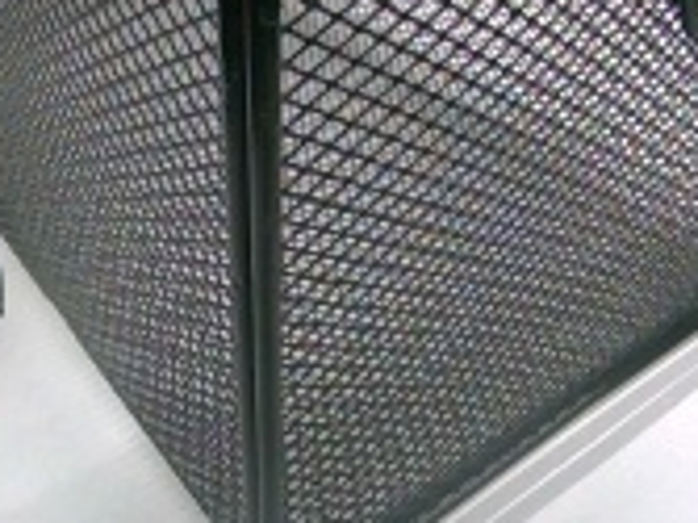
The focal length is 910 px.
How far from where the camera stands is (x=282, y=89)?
0.317 feet

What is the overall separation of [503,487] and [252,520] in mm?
72

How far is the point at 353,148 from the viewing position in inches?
4.31

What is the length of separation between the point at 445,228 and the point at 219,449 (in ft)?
0.192

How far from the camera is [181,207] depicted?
4.96 inches

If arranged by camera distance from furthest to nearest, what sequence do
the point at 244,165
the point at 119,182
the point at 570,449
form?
the point at 570,449 → the point at 119,182 → the point at 244,165

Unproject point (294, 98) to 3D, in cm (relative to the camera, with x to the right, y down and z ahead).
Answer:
(-0.6, -1.8, 10.1)

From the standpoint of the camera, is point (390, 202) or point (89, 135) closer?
point (390, 202)

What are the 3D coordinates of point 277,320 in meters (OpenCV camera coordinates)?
(-0.009, 0.007, 0.117)

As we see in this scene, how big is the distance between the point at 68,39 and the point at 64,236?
0.060 meters

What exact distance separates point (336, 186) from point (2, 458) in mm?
127

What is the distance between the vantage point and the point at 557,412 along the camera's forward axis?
0.645 ft

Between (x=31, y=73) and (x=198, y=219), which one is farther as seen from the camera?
(x=31, y=73)

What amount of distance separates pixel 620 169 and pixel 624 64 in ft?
0.078

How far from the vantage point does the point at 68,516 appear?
0.189 meters

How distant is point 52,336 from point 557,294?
128 millimetres

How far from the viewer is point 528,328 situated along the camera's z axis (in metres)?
0.169

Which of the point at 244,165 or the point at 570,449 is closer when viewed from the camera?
the point at 244,165

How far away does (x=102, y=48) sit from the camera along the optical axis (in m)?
0.126

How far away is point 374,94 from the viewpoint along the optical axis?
0.349 feet

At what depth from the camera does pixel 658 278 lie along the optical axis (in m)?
0.192

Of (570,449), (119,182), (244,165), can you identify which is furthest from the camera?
(570,449)

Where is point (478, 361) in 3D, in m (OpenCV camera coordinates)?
(0.022, 0.017, 0.163)
